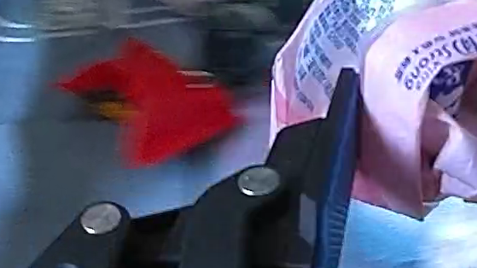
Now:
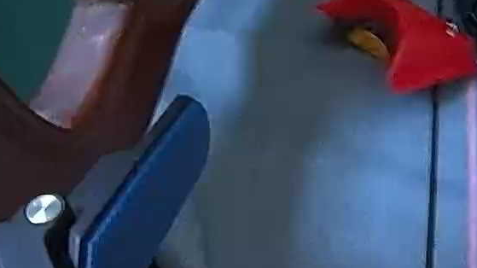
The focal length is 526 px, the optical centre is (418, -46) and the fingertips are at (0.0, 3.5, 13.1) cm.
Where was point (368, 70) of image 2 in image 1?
[125, 142]
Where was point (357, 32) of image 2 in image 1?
[102, 104]
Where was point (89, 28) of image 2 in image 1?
out of view
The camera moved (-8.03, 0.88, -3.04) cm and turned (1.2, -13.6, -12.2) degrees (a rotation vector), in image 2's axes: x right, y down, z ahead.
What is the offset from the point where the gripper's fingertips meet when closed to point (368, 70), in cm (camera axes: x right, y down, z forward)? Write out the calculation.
Same point in image 1: (125, 142)
Lens distortion: too large to triangulate
Estimated depth: about 28.9 cm
Right of the camera = (x - centre x) * depth / focal length = (368 - 418) * 28.9 / 526 = -2.7 cm
Down from the camera = (y - centre y) * depth / focal length = (70 - (-46)) * 28.9 / 526 = 6.4 cm
Offset = (right, down, depth) - fingertips = (-2.7, 6.4, 28.9) - (0.0, 3.5, 13.1) = (-2.7, 2.9, 15.8) cm
Would closing now pinch that exact spot? no
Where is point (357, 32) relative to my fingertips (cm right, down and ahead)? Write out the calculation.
Same point in image 1: (102, 104)
Lens distortion: too large to triangulate
Estimated depth: about 29.0 cm
Right of the camera = (x - centre x) * depth / focal length = (357 - 418) * 29.0 / 526 = -3.4 cm
Down from the camera = (y - centre y) * depth / focal length = (32 - (-46)) * 29.0 / 526 = 4.3 cm
Offset = (right, down, depth) - fingertips = (-3.4, 4.3, 29.0) - (0.0, 3.5, 13.1) = (-3.4, 0.8, 15.9) cm
Would closing now pinch that exact spot? no
